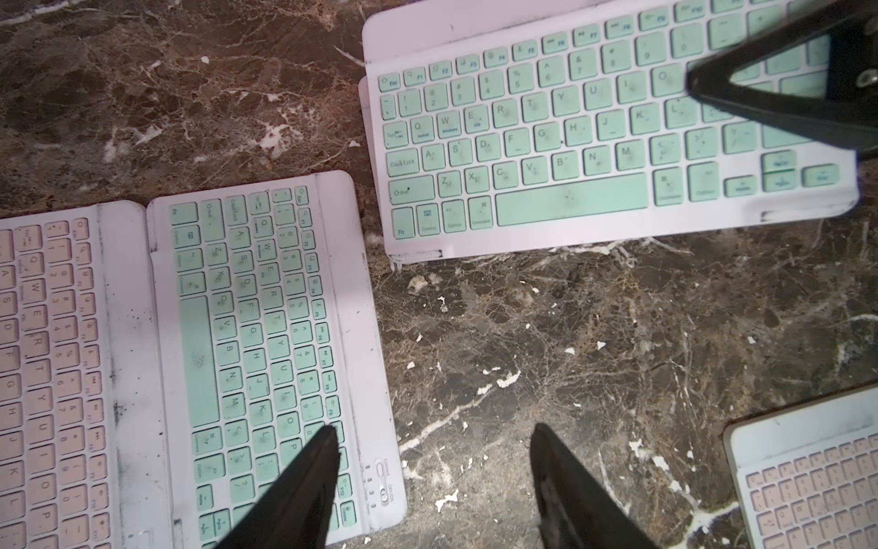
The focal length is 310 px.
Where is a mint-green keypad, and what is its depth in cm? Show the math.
Position in the image: (666, 178)
Edge pixels: (666, 168), (670, 204)
Span in the image = √((670 − 666)² + (204 − 168)²) = 36 px
Actual span ≈ 1.9 cm
Distance = focal length × actual span / span in the image = 310 × 1.9 / 36 = 16.4 cm
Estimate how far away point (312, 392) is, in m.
0.221
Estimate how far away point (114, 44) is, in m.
0.245
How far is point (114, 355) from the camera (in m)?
0.208
